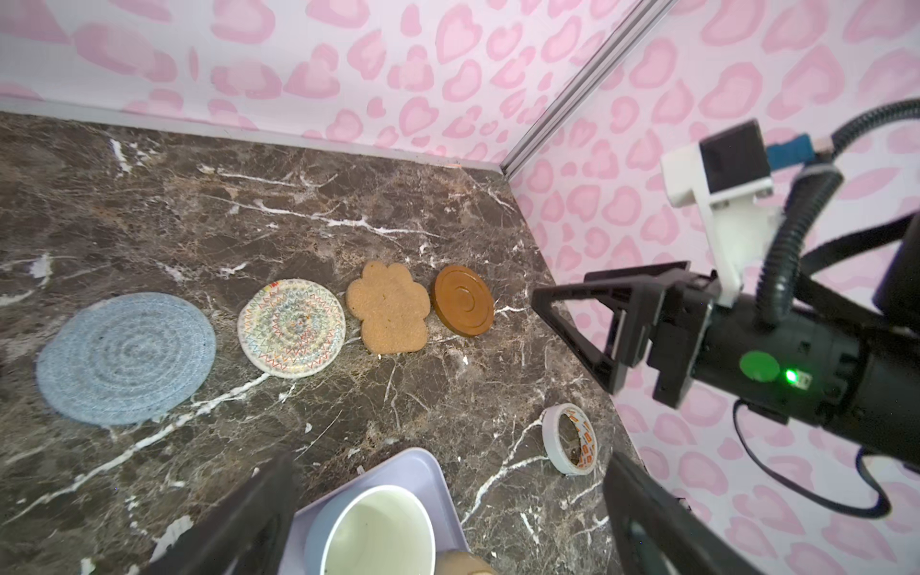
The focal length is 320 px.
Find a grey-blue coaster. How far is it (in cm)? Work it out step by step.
Location: (126, 360)
Edges: (111, 298), (141, 421)
Size in the image = √((141 − 111)² + (421 − 298)²) = 127 px
Physical size ≈ 10.3 cm
Depth = focal length × physical size / size in the image = 320 × 10.3 / 127 = 26.0 cm
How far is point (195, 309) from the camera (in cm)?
30.7
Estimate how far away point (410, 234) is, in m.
0.502
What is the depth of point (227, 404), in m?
0.295
